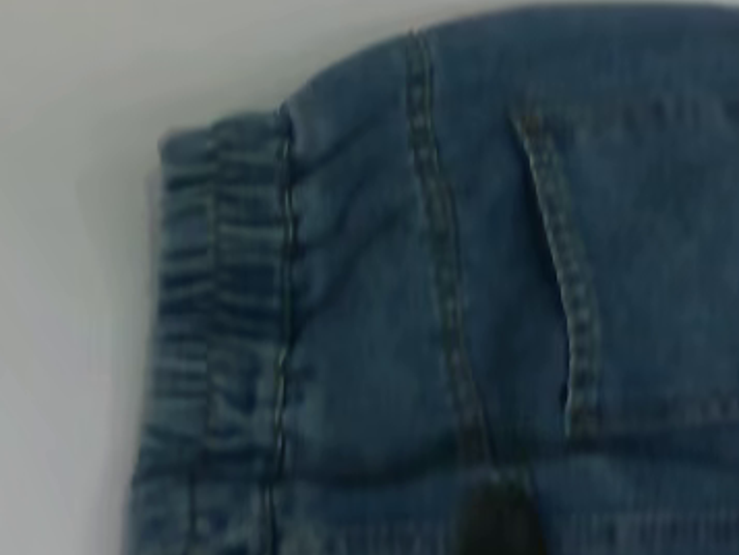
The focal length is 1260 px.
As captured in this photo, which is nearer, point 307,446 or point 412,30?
point 307,446

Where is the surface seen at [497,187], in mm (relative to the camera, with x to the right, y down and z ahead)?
(43, -30, 428)

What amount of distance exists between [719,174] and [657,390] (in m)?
0.086

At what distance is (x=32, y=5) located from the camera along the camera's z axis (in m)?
0.440

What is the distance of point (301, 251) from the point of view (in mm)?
398

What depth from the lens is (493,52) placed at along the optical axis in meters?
0.443

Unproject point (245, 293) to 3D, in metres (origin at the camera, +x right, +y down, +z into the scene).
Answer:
(-0.038, 0.005, 0.390)

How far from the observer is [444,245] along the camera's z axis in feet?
1.360

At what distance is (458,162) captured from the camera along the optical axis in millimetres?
427

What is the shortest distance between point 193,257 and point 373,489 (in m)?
0.090

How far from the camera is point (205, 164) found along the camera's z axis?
399mm

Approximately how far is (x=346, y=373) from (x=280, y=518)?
0.166 feet

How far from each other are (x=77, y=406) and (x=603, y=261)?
17.8cm

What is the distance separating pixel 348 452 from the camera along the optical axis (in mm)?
376

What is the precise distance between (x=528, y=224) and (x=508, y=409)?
6.6 cm

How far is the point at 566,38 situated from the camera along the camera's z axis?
1.486ft

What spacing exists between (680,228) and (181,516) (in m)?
0.197

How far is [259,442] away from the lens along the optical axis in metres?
0.374

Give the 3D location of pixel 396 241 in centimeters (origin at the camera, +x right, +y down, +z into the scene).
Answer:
(0.9, -1.2, 40.9)
